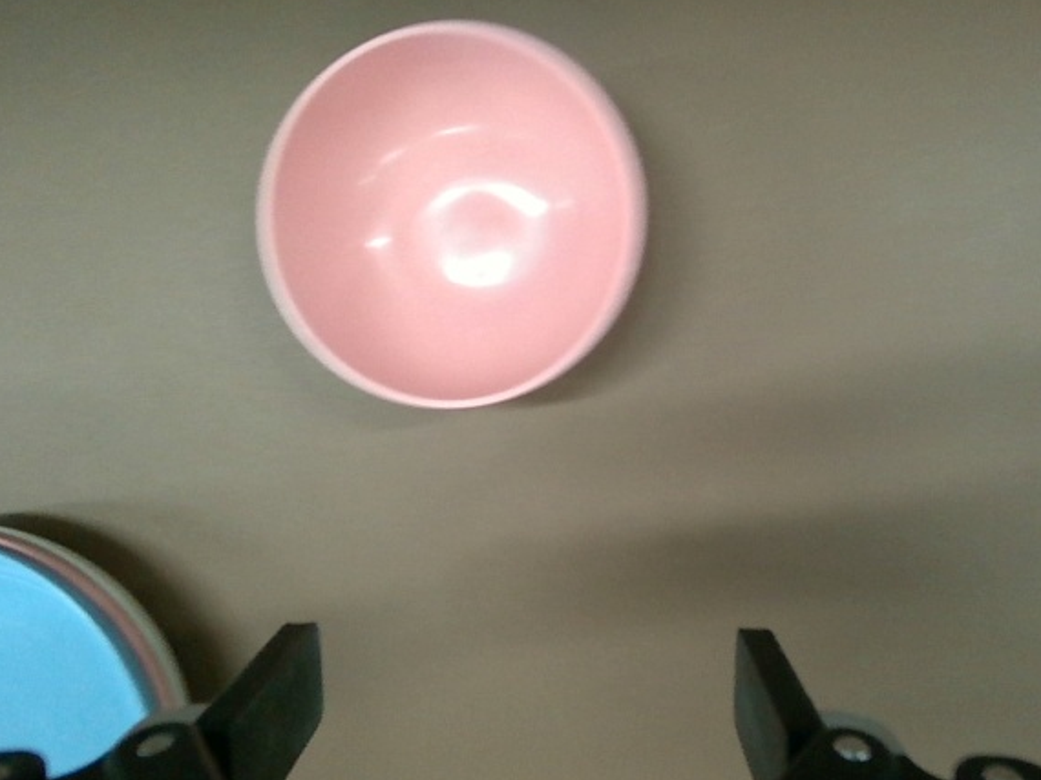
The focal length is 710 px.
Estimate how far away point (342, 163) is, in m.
0.27
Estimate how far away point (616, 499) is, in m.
0.31
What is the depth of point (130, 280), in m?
0.31
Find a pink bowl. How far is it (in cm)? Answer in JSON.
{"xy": [453, 201], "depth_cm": 29.5}
